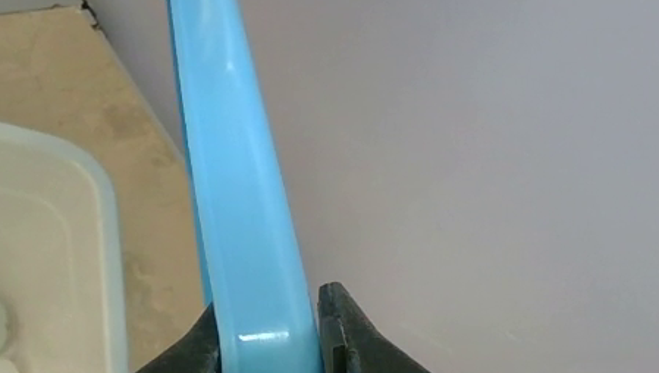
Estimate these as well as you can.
> Pixel 24,372 vs pixel 515,232: is the first one nearer the camera? Answer in JSON.
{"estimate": true}
> Pixel 96,71 vs pixel 518,25: is the first one nearer the camera? Answer in JSON.
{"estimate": false}
> Pixel 81,156 vs pixel 603,331: is the first one nearer the camera? Answer in JSON.
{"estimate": true}
